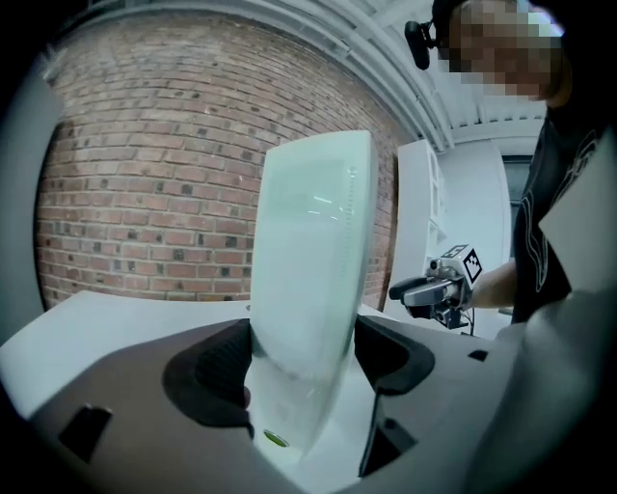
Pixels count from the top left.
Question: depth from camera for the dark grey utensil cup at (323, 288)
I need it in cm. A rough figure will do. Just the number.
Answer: No dark grey utensil cup visible

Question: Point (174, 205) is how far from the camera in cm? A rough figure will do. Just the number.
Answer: 40

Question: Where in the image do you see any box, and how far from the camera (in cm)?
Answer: (308, 252), 6 cm

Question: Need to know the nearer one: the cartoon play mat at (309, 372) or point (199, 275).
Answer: Not in the image

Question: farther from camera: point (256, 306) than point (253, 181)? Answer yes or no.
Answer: No

